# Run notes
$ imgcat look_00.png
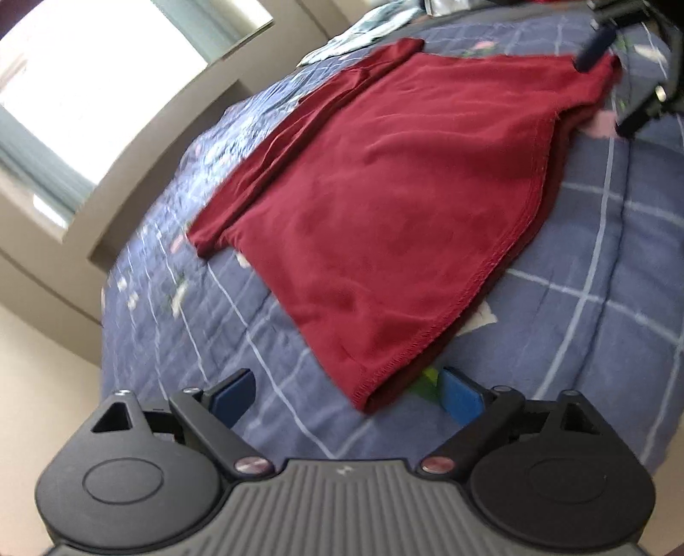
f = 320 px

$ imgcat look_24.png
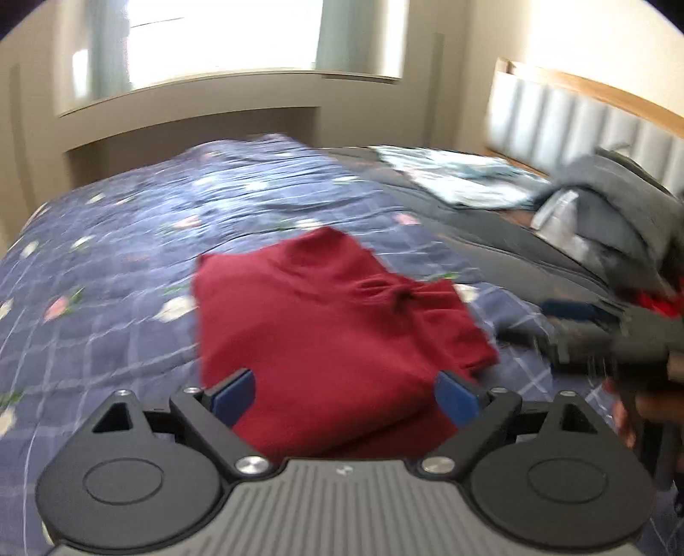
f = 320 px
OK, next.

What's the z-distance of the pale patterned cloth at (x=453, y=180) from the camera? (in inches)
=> Roughly 35.7 inches.
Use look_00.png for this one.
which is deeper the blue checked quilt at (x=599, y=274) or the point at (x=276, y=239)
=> The point at (x=276, y=239).
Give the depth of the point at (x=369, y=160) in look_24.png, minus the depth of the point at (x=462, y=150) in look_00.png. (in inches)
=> 34.3 inches.
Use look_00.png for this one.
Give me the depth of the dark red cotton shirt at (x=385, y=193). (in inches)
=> Roughly 9.6 inches.
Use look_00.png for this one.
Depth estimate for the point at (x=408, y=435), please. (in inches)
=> Roughly 5.6 inches.
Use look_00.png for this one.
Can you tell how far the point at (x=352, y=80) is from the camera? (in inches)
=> Roughly 16.9 inches.
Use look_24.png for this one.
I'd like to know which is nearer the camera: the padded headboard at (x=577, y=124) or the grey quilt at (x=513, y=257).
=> The grey quilt.
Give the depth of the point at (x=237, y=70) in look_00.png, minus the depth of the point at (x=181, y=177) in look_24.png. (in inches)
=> 28.2 inches.
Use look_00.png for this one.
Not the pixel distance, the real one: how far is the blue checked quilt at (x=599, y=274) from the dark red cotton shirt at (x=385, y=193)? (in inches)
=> Roughly 6.7 inches.
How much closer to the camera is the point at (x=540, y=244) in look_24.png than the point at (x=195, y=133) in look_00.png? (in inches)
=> 38.3 inches.
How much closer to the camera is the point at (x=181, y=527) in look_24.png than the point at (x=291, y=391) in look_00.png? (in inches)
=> 6.5 inches.
